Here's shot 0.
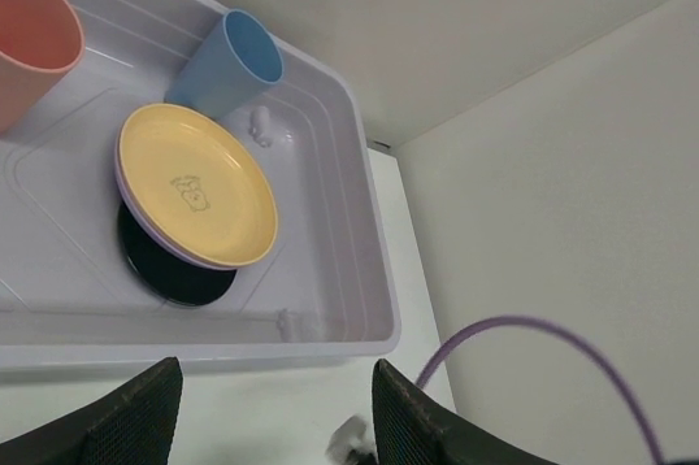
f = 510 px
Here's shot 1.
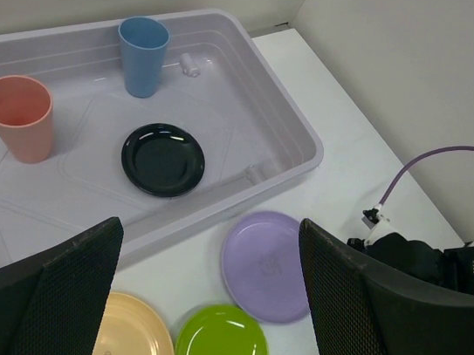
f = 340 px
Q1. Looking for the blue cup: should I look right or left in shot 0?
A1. left

